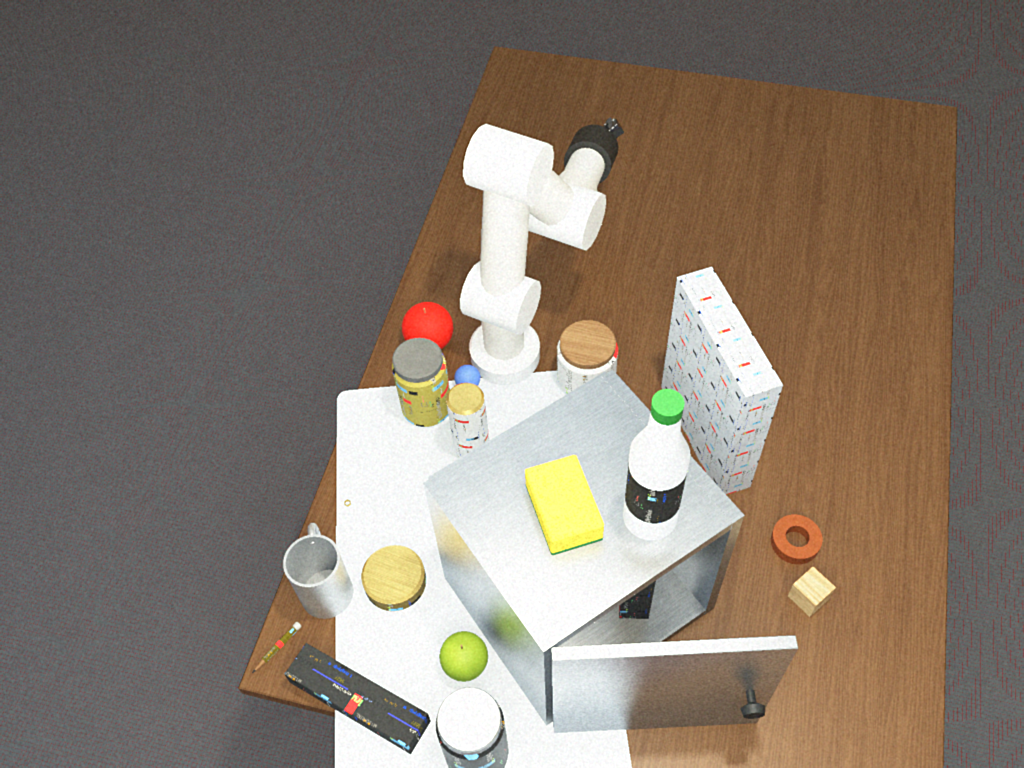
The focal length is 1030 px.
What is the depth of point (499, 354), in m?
1.555
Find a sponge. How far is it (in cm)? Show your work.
Location: (564, 505)
Edges: (549, 462), (579, 546)
Apparent span = sqrt((579 - 549)^2 + (546 - 462)^2) = 89 px
Real span ≈ 9.8 cm
Depth = focal length * real span / apparent span = 1030 * 9.8 / 89 = 113.4 cm
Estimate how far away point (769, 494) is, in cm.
146.4
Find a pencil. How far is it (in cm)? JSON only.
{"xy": [278, 645], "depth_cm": 135.8}
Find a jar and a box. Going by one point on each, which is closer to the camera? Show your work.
Jar: pixel (585, 353), depth ≈ 149.4 cm
Box: pixel (719, 380), depth ≈ 131.9 cm
Compare the depths: 131.9 < 149.4
Closer to the camera: box
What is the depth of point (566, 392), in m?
1.561
